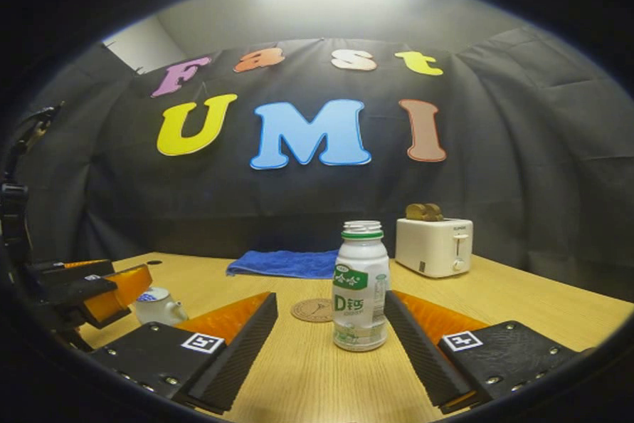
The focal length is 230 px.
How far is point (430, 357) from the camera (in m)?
0.07
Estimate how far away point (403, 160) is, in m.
0.66
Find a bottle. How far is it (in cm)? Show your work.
Pixel: (361, 288)
Endpoints: (332, 286), (390, 286)
Size in pixels = 390 - 332 = 58 px
True size ≈ 5.5 cm
Depth = focal length · true size / size in pixels = 230 · 5.5 / 58 = 21.8 cm
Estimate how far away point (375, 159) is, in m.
0.66
